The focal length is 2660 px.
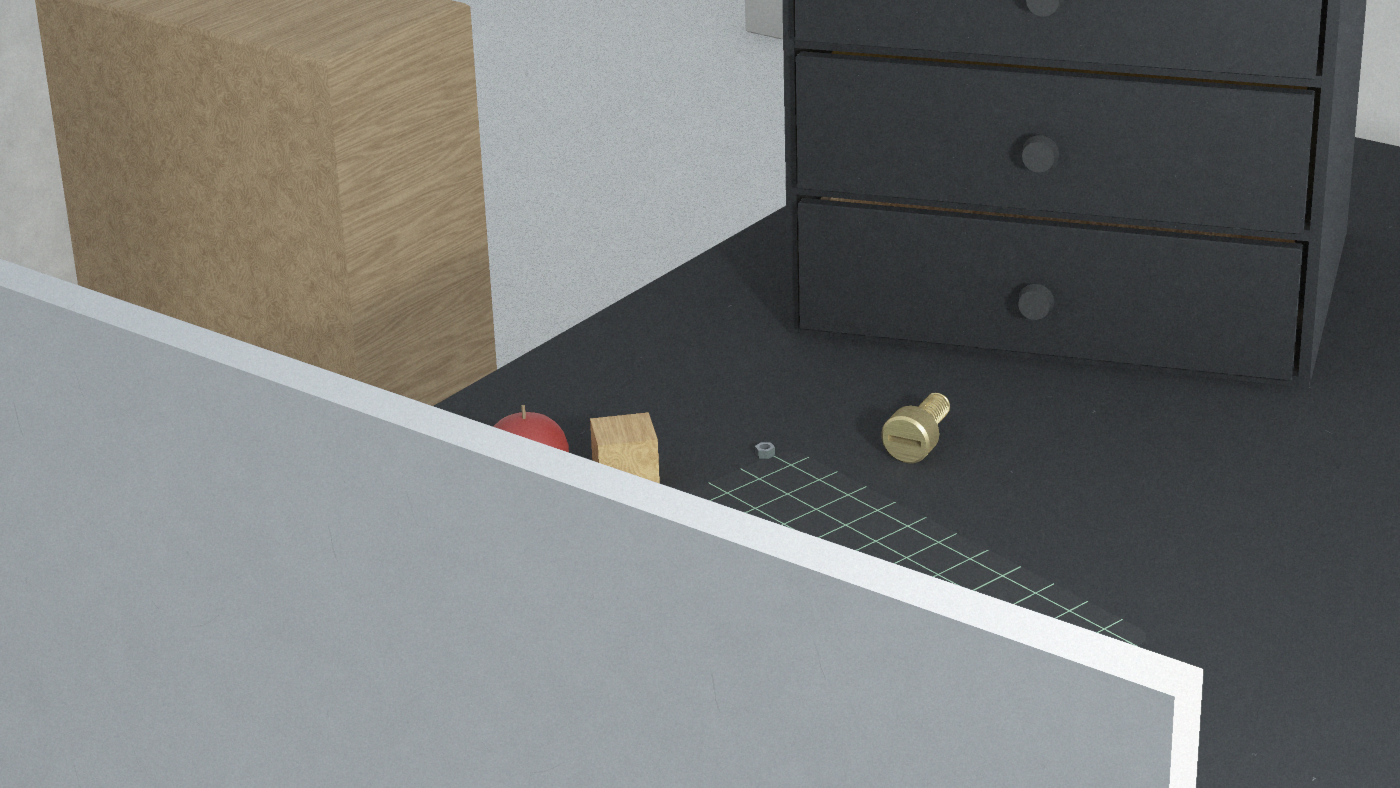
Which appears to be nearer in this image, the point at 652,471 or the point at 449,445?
the point at 449,445

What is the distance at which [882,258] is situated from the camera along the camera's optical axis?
206.9 cm

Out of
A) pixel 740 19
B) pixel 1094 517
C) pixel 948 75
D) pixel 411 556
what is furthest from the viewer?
pixel 740 19

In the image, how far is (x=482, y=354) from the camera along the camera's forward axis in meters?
3.046

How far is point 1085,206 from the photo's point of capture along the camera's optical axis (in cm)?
199.8

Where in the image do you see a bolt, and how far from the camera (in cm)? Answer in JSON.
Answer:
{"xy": [915, 429], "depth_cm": 191.7}

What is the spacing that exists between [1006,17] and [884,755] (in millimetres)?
1068

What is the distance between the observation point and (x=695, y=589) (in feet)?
3.293

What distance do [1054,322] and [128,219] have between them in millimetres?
1350

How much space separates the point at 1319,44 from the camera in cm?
193.9

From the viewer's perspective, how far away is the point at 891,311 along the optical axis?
2.087 meters

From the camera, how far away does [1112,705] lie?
2.952ft

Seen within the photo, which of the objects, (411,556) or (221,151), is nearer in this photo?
(411,556)

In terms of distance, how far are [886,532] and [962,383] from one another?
237 millimetres

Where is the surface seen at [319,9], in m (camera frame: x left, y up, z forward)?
(0.410, 0.415, 2.870)

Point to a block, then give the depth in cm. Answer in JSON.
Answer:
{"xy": [626, 444], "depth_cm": 188.6}

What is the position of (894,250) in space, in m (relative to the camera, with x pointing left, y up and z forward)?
(-0.151, 0.111, 2.062)

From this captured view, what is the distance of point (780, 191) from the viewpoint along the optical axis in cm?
445.8

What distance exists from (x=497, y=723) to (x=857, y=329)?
103.3 centimetres
